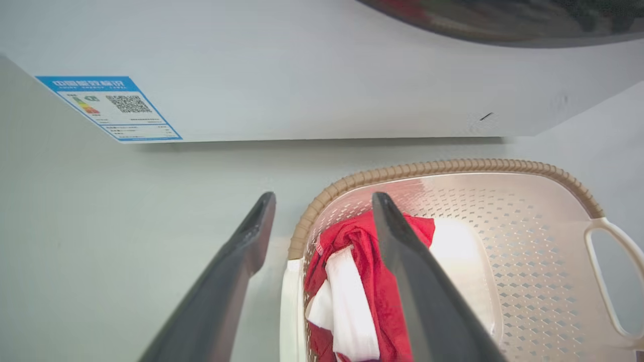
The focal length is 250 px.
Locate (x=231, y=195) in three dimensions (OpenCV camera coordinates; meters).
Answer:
(-0.113, 0.004, 0.302)

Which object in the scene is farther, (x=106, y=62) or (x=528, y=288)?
(x=528, y=288)

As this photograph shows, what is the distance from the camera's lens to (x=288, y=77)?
0.21 meters

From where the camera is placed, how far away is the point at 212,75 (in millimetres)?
199

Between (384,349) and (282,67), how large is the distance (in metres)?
0.23

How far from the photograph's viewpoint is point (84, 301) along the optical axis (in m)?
0.24

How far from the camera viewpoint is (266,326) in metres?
0.25

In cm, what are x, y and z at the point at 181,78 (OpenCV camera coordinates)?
(-11.7, -9.5, 19.9)

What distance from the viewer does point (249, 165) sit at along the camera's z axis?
0.32 m

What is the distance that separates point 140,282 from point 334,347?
0.22 m

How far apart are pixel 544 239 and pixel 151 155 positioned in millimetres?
459

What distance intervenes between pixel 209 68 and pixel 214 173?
0.14m

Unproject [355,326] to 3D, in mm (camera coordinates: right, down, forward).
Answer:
(23, 92, 167)

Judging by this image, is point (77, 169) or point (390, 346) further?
point (77, 169)

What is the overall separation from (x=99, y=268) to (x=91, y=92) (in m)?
0.18

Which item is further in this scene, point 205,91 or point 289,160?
point 289,160

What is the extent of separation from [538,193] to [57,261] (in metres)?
0.50

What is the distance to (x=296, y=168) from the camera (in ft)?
1.07

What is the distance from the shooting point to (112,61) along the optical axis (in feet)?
0.57

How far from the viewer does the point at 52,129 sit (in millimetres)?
282

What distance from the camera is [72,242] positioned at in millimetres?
255
